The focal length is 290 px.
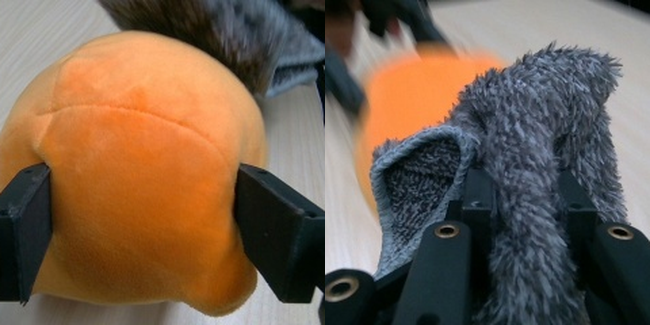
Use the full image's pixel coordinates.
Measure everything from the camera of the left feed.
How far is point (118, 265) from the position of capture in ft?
0.280

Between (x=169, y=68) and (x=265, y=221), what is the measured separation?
5.2 centimetres

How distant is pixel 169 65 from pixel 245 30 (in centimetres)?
6.6

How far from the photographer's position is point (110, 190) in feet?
0.264

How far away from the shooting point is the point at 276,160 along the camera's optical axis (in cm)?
24.1

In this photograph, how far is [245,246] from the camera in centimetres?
9.1

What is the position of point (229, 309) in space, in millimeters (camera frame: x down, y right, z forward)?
(45, 20, 93)

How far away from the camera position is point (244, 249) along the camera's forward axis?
92mm

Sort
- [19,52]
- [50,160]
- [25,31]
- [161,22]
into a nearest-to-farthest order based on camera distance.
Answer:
[50,160] < [161,22] < [19,52] < [25,31]

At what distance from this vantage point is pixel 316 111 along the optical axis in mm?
290

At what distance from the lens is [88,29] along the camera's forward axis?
345 mm

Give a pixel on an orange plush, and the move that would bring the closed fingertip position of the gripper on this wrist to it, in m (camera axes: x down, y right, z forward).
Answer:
(133, 168), offset (-0.006, 0.001, -0.033)

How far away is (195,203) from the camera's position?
0.276 ft

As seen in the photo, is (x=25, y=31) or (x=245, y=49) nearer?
(x=245, y=49)

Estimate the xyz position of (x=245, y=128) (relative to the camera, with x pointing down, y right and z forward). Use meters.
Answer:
(-0.012, 0.027, 0.105)

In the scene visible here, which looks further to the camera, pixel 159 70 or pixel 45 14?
pixel 45 14

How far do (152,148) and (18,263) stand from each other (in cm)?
4.4

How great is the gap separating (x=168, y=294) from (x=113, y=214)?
0.031m
